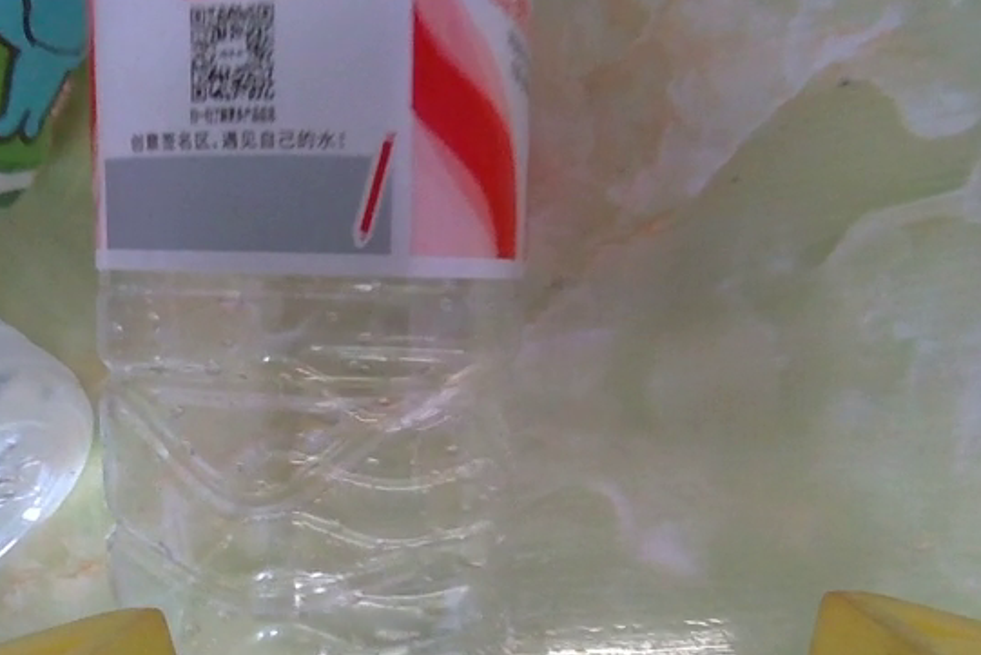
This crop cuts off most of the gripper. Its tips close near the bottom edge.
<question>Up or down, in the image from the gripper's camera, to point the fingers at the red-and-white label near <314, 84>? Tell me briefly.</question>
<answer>Looks like up.</answer>
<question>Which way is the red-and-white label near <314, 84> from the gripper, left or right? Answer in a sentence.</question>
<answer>The answer is left.</answer>
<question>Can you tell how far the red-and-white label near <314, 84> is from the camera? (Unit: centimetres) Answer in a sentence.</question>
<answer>I'd estimate 8.4 cm.</answer>
